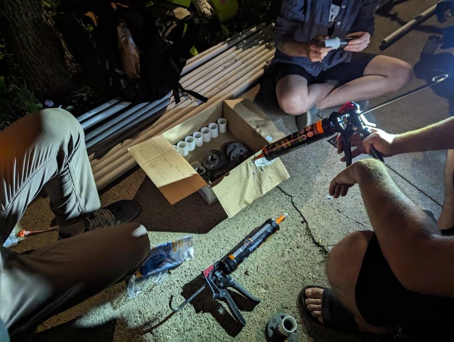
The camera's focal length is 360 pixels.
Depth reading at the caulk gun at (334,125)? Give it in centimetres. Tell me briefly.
Around 97 cm.
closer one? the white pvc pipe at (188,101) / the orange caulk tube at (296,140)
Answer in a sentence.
Pretty sure it's the orange caulk tube.
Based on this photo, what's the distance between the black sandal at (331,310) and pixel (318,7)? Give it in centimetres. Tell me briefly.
Estimated: 96 cm.
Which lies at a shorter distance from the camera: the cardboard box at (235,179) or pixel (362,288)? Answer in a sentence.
Pixel (362,288) sits closer.
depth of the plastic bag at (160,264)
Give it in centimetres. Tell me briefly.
Close to 106 cm.
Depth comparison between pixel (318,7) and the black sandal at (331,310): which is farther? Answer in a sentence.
Pixel (318,7) is further.
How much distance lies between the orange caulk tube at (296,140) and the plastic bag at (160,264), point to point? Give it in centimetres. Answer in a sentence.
I get 54 cm.
